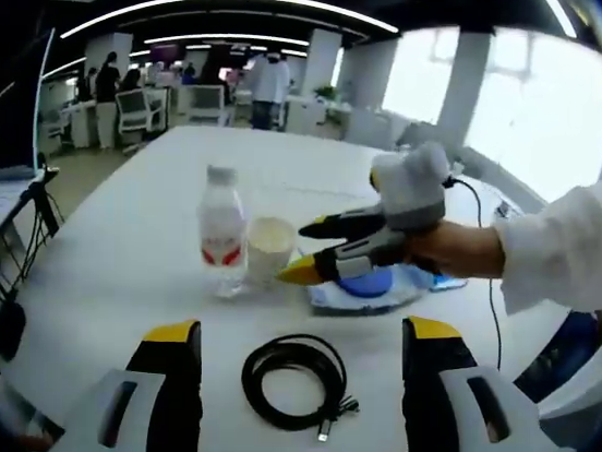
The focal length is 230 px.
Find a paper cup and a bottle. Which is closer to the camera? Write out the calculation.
Paper cup: at (273, 236), depth ~ 29.4 cm
Bottle: at (221, 216), depth ~ 22.4 cm
Compare the depths: 22.4 < 29.4
Closer to the camera: bottle
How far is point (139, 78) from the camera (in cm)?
181.3
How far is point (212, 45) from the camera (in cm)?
228.8
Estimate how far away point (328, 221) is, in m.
0.297
